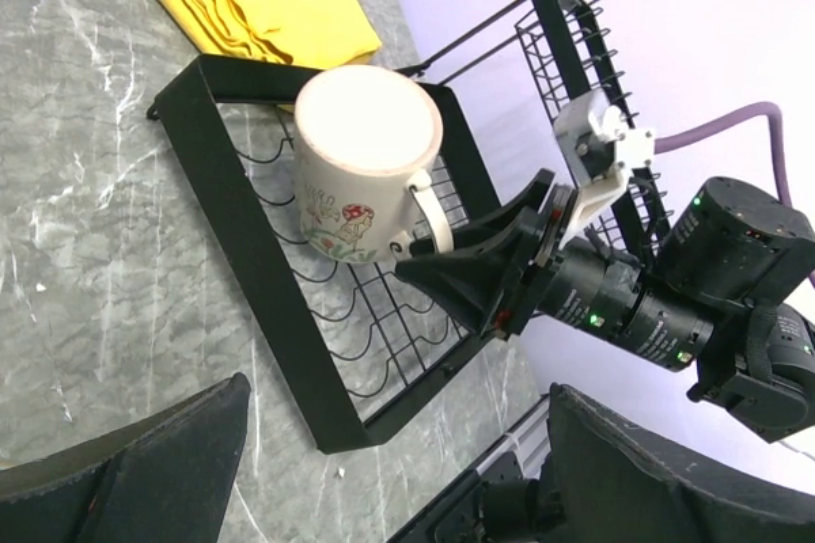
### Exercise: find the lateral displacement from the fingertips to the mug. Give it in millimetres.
Looks like 29 millimeters to the left.

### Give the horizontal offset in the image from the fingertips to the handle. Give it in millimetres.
It's 6 millimeters to the right.

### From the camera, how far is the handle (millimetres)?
The depth is 354 millimeters.

